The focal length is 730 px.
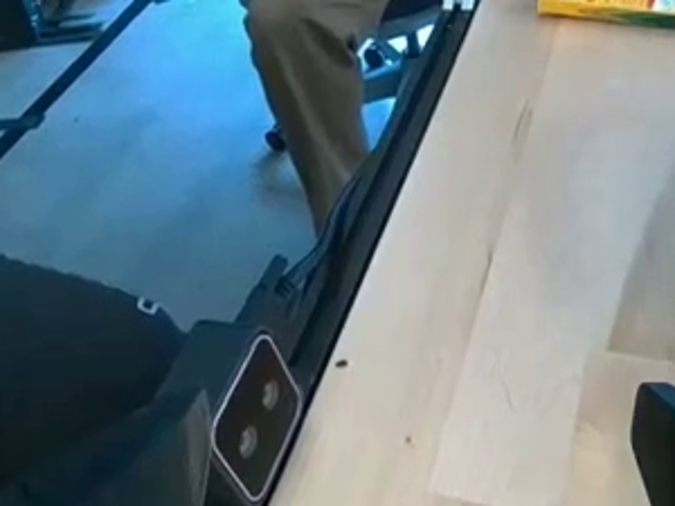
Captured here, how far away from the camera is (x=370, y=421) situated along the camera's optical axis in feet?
0.856

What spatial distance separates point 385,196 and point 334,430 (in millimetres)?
125

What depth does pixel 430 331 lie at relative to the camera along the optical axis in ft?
0.932

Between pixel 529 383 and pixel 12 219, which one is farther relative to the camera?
pixel 12 219

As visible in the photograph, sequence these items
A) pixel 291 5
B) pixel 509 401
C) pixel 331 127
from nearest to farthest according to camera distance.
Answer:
pixel 509 401 → pixel 291 5 → pixel 331 127

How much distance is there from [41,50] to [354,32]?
1.806m

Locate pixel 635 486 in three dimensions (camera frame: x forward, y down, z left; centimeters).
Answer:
(22.5, 7.5, -9.5)

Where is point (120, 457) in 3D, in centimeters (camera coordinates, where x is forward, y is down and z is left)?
(7.9, 2.2, 2.3)

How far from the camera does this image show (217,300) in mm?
1501

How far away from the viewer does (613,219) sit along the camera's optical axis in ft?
1.013

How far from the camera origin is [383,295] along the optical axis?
0.302 metres

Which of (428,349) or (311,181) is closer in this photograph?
(428,349)

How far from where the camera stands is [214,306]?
4.876 feet

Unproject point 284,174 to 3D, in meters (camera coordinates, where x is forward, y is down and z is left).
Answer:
(1.755, -0.186, 0.123)

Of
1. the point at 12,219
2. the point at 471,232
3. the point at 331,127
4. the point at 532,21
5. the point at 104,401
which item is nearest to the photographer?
the point at 471,232

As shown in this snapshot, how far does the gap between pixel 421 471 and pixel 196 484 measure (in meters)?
0.159

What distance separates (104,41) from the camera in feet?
7.963

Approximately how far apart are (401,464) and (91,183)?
177.5 centimetres

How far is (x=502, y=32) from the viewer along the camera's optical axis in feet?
1.404

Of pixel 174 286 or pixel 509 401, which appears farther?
pixel 174 286

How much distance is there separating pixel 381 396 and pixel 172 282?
4.407ft

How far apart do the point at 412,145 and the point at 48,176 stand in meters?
1.759

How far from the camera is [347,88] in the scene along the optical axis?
108.8 centimetres
